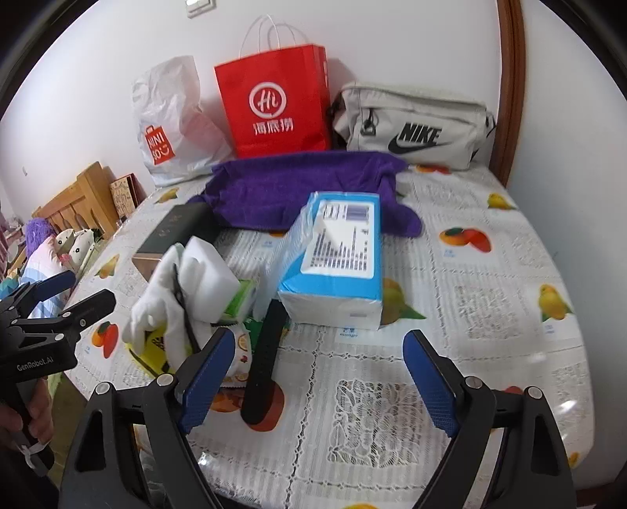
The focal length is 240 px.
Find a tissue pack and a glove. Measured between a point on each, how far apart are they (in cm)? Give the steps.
Tissue pack: pixel (332, 285), depth: about 20.1 cm
Glove: pixel (157, 306), depth: about 19.2 cm
Offset in the image plane: about 16.7 cm
Depth offset = 20.1 - 19.2 = 0.9 cm
Total distance = sqrt(offset in the image plane^2 + depth offset^2) = sqrt(16.7^2 + 0.9^2) = 16.7 cm
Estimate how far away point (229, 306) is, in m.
0.226
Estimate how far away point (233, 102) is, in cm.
43.6
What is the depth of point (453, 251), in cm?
28.9
